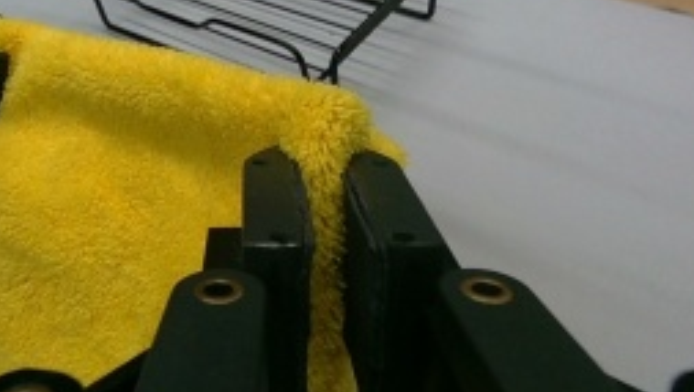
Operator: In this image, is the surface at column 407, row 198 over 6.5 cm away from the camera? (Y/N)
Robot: Y.
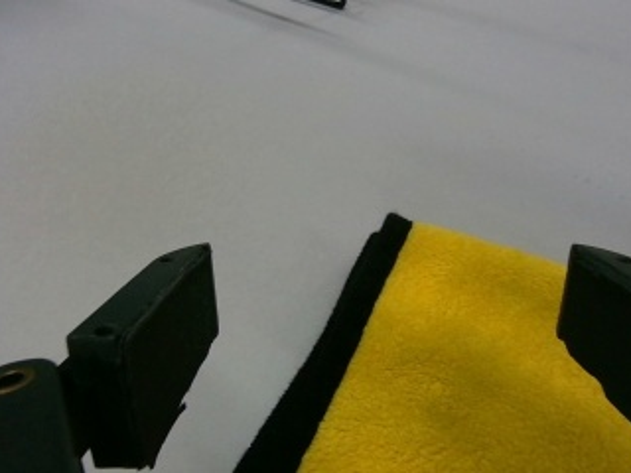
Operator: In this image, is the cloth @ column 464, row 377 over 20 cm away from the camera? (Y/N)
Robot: N.
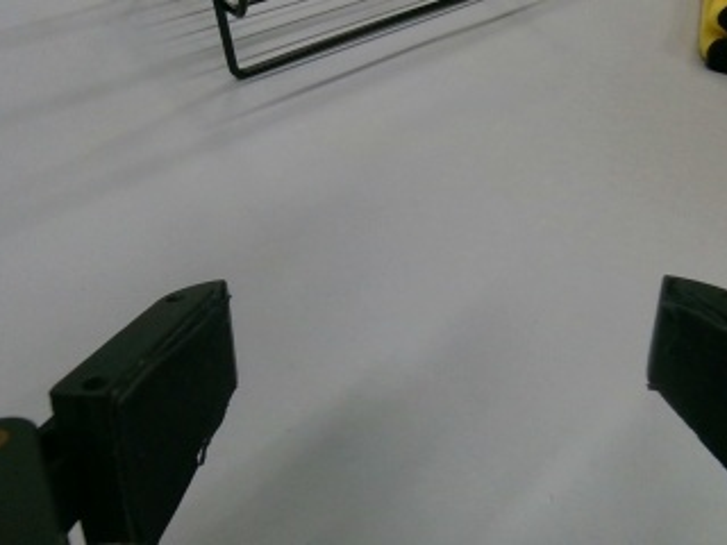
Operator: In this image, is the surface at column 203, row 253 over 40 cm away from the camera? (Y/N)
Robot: N.
